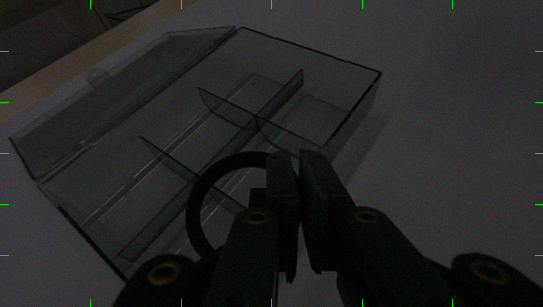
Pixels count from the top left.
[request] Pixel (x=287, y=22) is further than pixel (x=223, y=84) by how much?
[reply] Roughly 6.3 cm.
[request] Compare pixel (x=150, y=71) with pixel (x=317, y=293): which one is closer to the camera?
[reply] That's pixel (x=317, y=293).
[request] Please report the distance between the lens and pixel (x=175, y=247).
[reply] 16.9 cm.
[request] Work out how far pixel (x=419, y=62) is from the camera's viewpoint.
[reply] Depth: 25.0 cm.
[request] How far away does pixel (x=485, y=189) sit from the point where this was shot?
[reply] It's roughly 17.4 cm from the lens.
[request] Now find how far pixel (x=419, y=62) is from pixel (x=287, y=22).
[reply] 14.8 cm or so.
